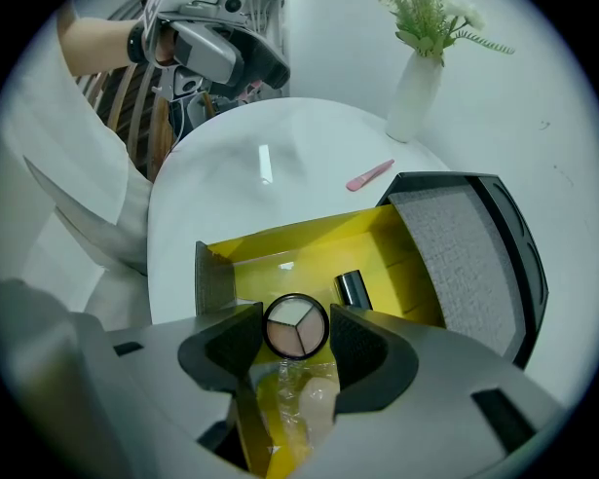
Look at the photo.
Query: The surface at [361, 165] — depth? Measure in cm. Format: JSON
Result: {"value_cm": 20.2}
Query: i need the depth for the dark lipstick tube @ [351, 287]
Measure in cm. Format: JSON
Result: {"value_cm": 10.9}
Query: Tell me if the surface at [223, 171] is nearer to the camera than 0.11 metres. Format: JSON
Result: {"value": false}
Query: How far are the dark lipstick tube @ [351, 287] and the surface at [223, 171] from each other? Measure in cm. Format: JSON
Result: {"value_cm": 22.7}
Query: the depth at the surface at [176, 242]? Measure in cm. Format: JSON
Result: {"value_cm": 14.7}
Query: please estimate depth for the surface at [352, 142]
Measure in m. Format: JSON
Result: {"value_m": 0.229}
